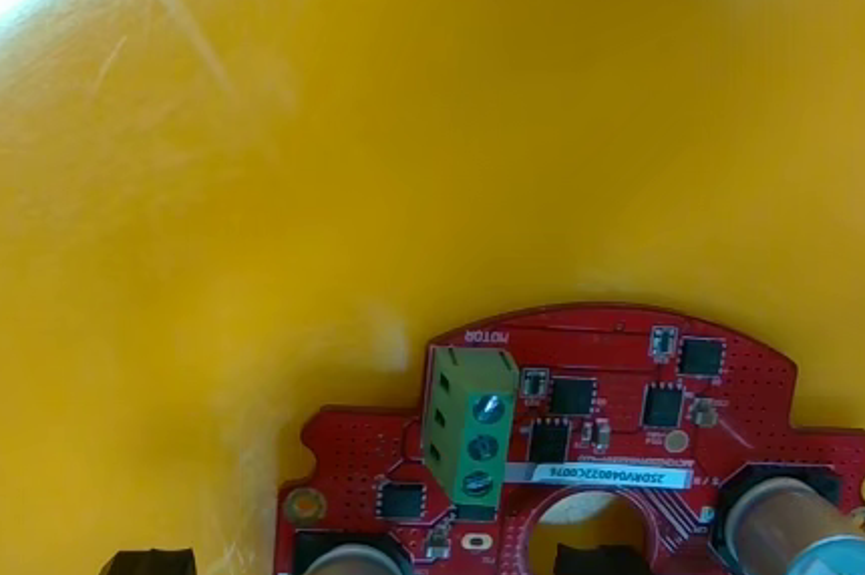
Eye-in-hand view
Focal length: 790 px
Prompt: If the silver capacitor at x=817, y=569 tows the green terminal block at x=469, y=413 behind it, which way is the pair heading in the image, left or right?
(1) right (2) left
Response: 1

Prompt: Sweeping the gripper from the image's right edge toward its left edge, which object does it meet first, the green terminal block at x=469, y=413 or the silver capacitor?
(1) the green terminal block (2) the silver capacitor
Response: 2

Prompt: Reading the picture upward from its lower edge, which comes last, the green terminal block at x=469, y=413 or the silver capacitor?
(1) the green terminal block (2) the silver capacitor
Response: 1

